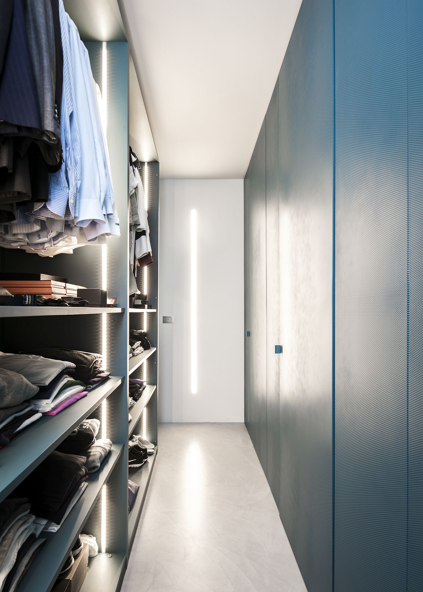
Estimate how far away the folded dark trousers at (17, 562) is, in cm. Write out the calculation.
Edge pixels: (33, 534), (1, 591)
Actual span across the line of sight ≈ 17.0 cm
Apparent span = √((33 − 1)² + (591 − 534)²) = 65 px
Focal length ≈ 390 px
Depth = focal length × actual span / apparent span = 390 × 17.0 / 65 = 102.0 cm
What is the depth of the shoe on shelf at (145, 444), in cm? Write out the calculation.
Edge pixels: (133, 435), (153, 452)
Actual span across the line of sight ≈ 21.3 cm
Apparent span = √((153 − 133)² + (452 − 435)²) = 26 px
Depth = focal length × actual span / apparent span = 390 × 21.3 / 26 = 319.5 cm
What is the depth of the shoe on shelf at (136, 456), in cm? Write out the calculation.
Edge pixels: (136, 442), (136, 467)
Actual span across the line of sight ≈ 17.5 cm
Apparent span = 467 − 442 = 25 px
Depth = focal length × actual span / apparent span = 390 × 17.5 / 25 = 273.0 cm
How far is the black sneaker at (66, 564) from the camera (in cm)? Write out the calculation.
Edge pixels: (71, 551), (60, 574)
Actual span across the line of sight ≈ 8.5 cm
Apparent span = √((71 − 60)² + (574 − 551)²) = 25 px
Depth = focal length × actual span / apparent span = 390 × 8.5 / 25 = 132.6 cm
